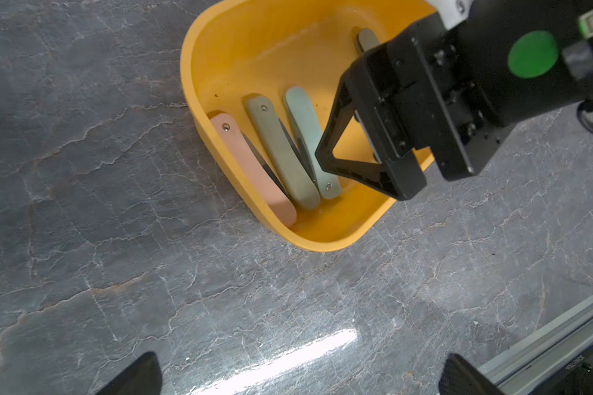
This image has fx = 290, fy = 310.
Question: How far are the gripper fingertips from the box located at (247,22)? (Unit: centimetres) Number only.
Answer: 20.8

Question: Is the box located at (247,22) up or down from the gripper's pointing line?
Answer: up

